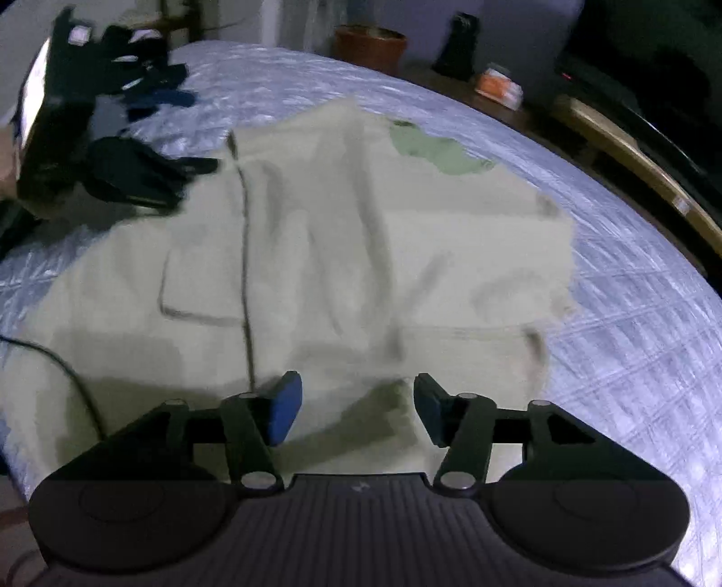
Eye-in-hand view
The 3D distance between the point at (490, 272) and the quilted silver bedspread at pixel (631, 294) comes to 8.0 inches.
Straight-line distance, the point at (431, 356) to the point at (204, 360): 4.9 inches.
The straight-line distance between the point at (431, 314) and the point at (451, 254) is 2.2 inches.
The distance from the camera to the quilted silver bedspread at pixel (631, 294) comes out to 10.9 inches.
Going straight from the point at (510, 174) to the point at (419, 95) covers 9.0 inches.
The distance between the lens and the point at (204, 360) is 6.5 inches.
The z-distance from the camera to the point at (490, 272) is 9.0 inches.
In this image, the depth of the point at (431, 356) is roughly 7.3 inches.
